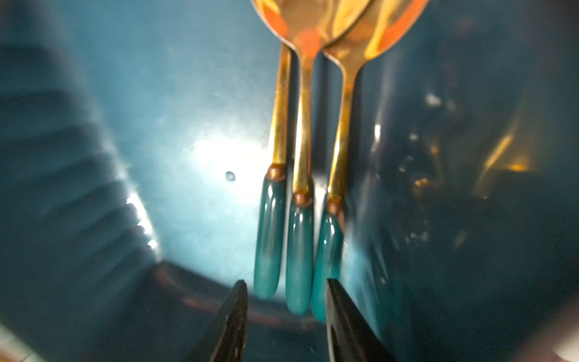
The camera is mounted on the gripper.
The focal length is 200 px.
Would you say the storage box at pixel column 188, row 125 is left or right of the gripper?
left

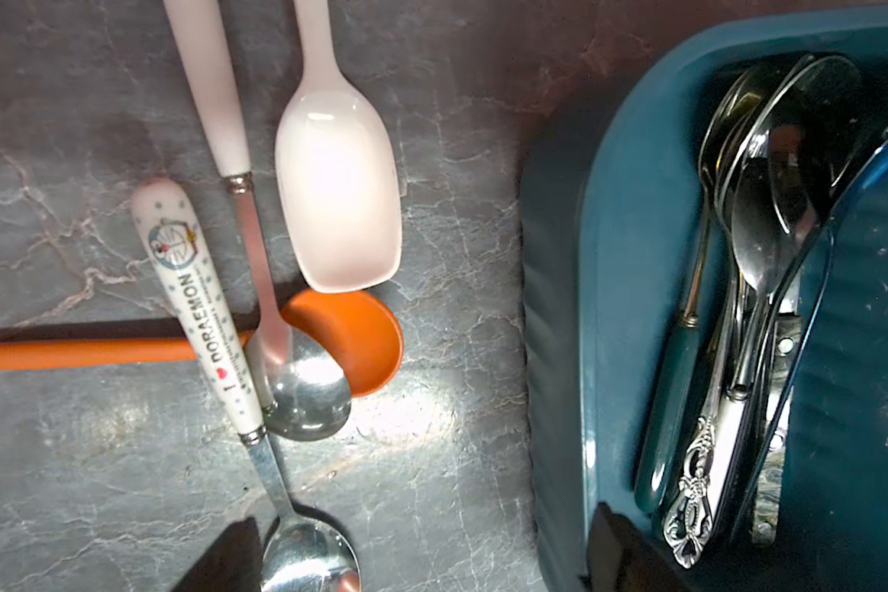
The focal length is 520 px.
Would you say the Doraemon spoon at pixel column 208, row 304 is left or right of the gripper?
left

